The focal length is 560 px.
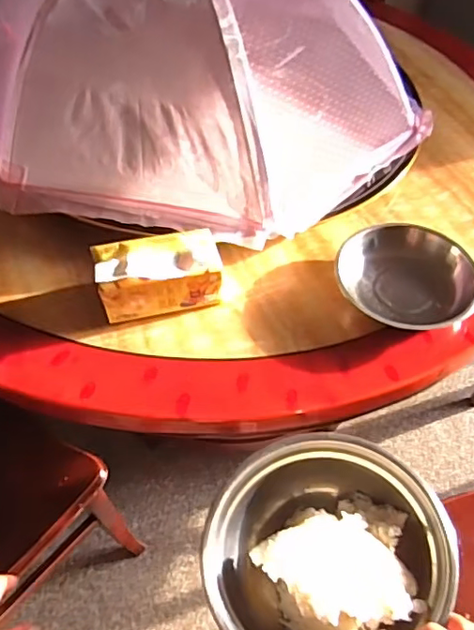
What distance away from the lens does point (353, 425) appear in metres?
1.526

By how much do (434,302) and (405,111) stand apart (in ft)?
1.236

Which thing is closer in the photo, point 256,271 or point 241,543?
point 241,543

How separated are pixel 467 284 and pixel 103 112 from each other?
22.01 inches

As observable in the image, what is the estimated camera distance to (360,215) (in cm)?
92.1

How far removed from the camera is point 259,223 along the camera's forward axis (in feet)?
2.711

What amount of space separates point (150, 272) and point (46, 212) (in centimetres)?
23.0

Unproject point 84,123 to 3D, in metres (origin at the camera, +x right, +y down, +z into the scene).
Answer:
(-0.203, -0.259, 0.854)

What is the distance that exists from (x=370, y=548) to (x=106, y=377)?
409 mm

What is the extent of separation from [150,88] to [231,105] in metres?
0.117

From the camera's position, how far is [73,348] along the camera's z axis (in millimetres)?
758

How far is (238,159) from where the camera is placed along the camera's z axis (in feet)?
2.644

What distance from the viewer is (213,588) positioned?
0.414 meters

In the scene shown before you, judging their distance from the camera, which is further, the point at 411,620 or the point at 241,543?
the point at 241,543

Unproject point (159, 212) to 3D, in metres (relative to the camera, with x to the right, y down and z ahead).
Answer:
(-0.105, -0.141, 0.851)

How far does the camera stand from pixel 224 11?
0.780 m

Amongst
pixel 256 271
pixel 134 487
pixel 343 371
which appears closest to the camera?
pixel 343 371

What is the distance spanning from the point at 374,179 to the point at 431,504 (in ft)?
1.983

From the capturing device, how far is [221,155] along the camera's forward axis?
2.662 ft

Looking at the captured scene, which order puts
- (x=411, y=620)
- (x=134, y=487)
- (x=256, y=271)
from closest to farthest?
(x=411, y=620) → (x=256, y=271) → (x=134, y=487)

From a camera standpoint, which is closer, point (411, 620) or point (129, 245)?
point (411, 620)

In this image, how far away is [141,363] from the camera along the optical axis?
0.737 m

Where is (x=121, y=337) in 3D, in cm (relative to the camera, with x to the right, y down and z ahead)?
(-14.7, 3.5, 76.5)
